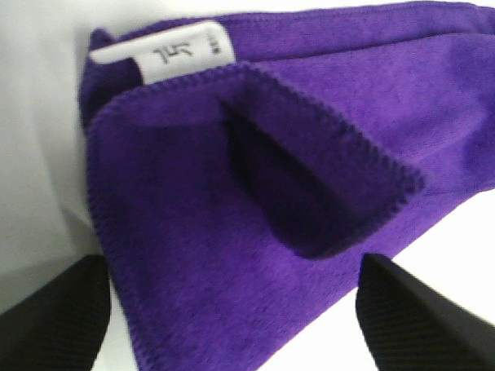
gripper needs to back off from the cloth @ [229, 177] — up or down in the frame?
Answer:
down
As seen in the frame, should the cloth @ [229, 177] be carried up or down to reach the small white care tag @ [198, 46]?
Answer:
up
